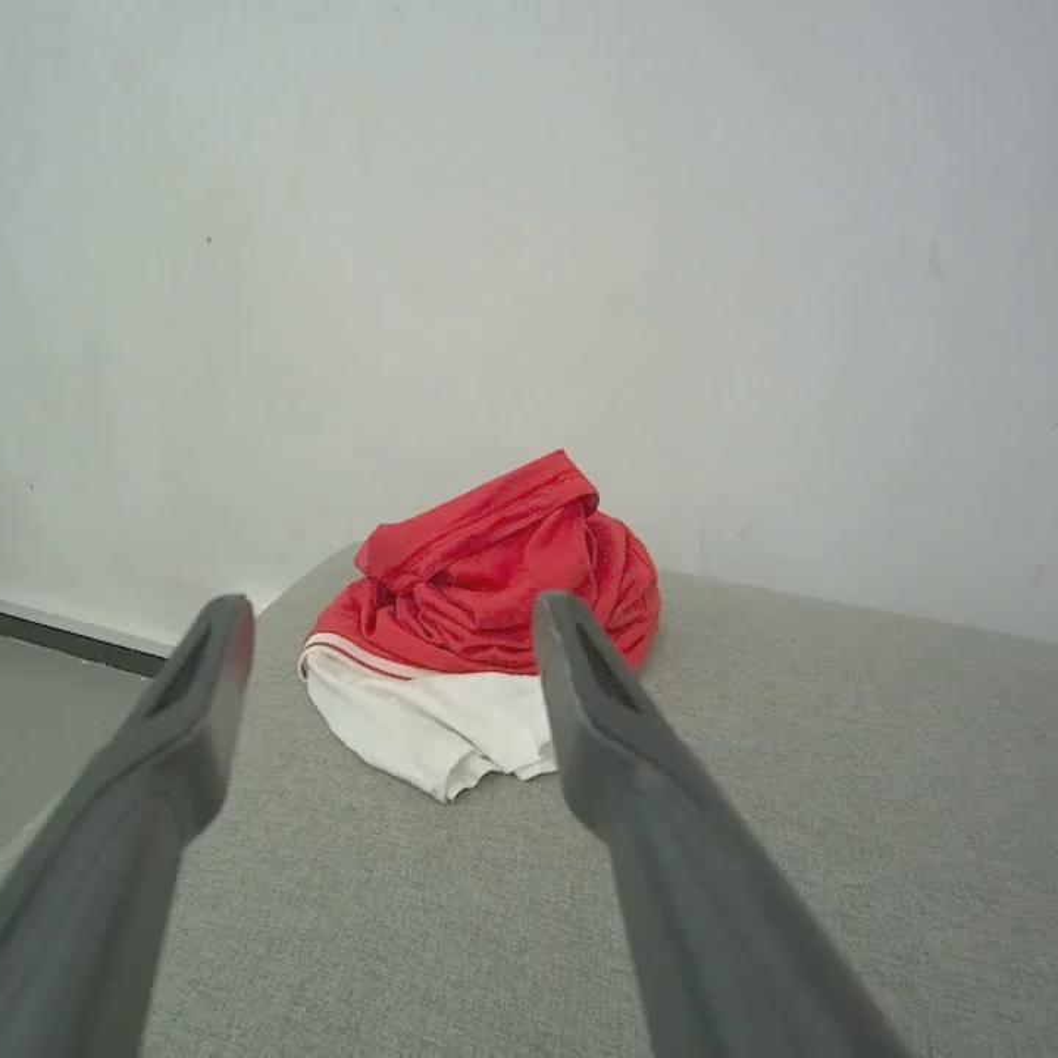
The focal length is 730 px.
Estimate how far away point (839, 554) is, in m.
0.634
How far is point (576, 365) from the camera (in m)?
0.654
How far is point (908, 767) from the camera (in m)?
0.320
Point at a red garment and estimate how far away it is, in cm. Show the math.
Pixel: (517, 541)
Opposite edges: (363, 572), (649, 556)
Span in pixels = √((649 − 363)² + (572 − 556)²) = 286 px
Actual span ≈ 16.0 cm
Depth = focal length × actual span / span in pixels = 730 × 16.0 / 286 = 40.8 cm
